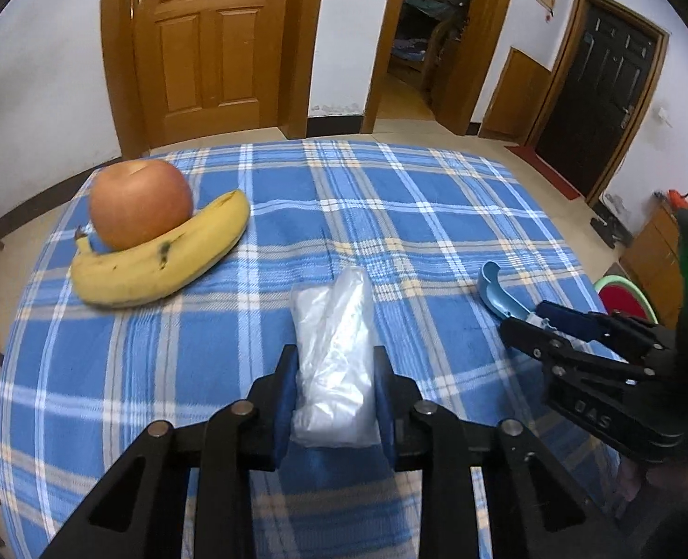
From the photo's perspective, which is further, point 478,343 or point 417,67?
point 417,67

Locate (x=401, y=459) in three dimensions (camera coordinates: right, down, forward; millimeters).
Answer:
(15, 46, 62)

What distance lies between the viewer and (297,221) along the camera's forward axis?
8.12 inches

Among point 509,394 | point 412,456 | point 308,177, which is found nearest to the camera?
point 412,456

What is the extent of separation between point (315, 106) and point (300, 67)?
0.842 feet

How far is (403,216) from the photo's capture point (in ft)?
0.752

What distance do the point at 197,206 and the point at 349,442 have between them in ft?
0.661

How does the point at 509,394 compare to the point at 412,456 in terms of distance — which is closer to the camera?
the point at 412,456

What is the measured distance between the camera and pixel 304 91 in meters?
1.219

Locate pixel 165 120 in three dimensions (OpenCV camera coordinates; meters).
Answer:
(-0.956, -0.861, 1.151)

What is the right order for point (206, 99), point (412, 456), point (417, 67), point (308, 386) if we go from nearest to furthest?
point (412, 456), point (308, 386), point (206, 99), point (417, 67)

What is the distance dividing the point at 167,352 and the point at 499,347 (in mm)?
203

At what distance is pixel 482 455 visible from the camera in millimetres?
62

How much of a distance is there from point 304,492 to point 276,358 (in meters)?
0.071

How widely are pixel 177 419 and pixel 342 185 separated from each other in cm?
21.6

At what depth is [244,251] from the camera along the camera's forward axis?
7.18 inches

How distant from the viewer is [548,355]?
119mm

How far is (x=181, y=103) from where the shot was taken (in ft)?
3.741

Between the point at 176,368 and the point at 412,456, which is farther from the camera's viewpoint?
the point at 176,368

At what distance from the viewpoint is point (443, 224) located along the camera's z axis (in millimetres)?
233

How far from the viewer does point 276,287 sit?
0.170 metres

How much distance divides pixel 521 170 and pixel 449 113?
725 millimetres

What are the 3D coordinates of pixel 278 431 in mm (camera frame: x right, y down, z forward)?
(-19, 43, 72)
